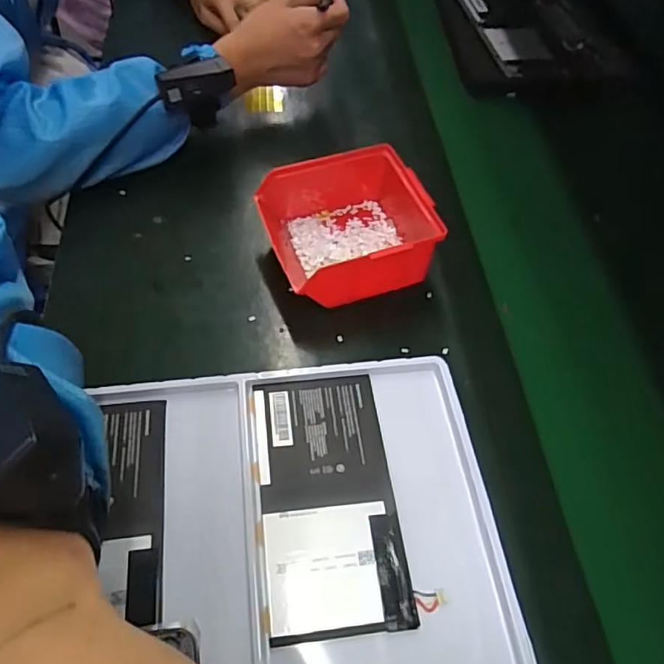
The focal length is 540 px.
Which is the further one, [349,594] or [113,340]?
[113,340]

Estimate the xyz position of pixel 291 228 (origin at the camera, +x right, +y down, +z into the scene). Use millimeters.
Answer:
(-39, -99, 517)

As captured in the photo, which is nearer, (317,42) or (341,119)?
(317,42)

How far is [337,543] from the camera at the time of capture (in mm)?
356

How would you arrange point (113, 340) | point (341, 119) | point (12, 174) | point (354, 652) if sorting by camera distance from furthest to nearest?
point (341, 119)
point (12, 174)
point (113, 340)
point (354, 652)

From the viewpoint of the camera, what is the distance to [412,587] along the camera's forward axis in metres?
0.347

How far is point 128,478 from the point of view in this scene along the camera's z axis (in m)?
0.371

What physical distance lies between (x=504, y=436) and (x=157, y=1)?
0.748 m

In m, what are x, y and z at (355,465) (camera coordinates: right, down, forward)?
(0.017, 0.095, 0.386)

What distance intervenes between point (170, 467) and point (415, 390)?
19.1cm

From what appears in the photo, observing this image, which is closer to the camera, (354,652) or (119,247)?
(354,652)

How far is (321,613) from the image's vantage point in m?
0.334

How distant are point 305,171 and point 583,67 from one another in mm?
466

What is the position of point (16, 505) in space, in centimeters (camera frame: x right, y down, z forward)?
(-10.2, 5.6, 17.2)

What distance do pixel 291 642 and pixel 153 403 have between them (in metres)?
0.188

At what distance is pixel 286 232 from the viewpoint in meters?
0.515

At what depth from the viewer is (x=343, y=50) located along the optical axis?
2.361ft

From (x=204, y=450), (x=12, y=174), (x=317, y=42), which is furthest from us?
(x=317, y=42)

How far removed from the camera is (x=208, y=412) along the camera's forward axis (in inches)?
15.85

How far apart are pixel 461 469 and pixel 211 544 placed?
7.23 inches

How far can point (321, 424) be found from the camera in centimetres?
40.0

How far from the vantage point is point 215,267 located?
19.22 inches

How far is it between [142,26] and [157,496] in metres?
0.730
